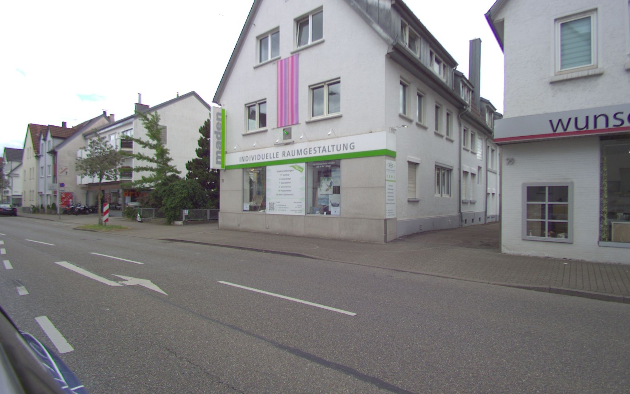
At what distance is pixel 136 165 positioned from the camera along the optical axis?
30.7 m

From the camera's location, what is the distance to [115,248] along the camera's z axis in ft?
36.5

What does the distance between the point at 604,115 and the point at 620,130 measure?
450 millimetres

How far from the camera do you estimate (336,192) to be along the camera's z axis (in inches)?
555

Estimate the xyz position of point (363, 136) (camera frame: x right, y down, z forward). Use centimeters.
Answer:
(192, -209, 1187)

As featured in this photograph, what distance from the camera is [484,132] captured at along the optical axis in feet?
74.7

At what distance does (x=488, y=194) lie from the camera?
22828 millimetres

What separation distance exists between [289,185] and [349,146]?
11.0ft

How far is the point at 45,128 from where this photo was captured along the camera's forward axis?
157 ft

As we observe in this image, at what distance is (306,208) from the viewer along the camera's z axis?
44.6 feet

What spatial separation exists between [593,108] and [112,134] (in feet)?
128

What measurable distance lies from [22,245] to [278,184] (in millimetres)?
9659

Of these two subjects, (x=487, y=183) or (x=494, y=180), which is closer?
(x=487, y=183)

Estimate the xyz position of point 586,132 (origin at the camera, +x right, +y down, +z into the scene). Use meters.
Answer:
(6.40, -1.42, 7.57)

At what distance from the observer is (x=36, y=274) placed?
22.4ft

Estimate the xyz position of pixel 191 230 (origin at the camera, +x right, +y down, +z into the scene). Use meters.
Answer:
(-6.34, 1.79, 17.43)

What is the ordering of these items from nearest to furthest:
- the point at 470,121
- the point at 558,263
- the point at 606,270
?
the point at 606,270 < the point at 558,263 < the point at 470,121

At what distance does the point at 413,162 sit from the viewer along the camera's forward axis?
13638mm

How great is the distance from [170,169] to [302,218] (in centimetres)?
1802

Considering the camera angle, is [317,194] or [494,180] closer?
[317,194]

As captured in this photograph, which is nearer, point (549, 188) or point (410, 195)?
point (549, 188)

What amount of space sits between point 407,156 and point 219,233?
909 centimetres

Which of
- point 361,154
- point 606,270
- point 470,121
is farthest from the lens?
point 470,121
